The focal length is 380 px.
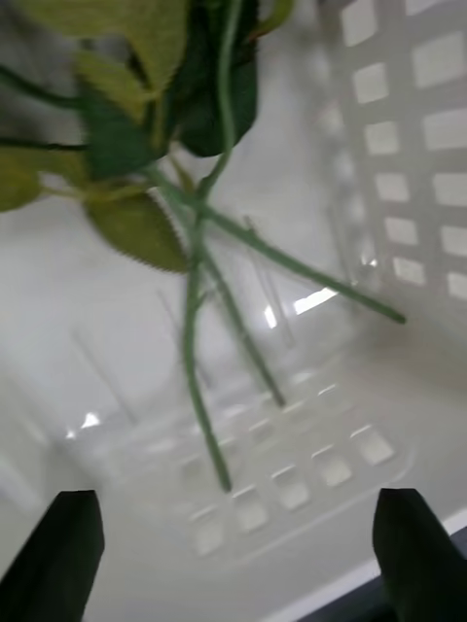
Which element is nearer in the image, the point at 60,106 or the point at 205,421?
the point at 60,106

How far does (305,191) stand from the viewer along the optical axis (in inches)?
8.17

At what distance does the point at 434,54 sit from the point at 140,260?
15.2 cm

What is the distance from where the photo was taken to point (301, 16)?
0.18 metres

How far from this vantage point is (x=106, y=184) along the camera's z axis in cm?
17.4

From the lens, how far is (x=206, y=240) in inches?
8.03

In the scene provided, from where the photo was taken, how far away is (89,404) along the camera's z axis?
0.729 ft

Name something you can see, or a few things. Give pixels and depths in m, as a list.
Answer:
- white latticed plastic box (409, 146): 0.172 m

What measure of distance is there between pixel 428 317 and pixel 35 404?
0.23 metres

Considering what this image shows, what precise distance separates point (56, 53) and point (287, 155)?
0.372 ft

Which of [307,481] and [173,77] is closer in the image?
[173,77]

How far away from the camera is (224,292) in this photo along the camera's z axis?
216mm

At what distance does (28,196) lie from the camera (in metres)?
0.17

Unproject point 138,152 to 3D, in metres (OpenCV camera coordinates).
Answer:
(-0.037, -0.067, 0.158)

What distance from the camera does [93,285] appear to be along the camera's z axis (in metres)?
0.20

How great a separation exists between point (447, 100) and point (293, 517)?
0.20 meters

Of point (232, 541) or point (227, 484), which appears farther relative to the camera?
point (227, 484)

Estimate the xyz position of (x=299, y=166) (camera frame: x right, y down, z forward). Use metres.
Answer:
(0.037, -0.077, 0.202)
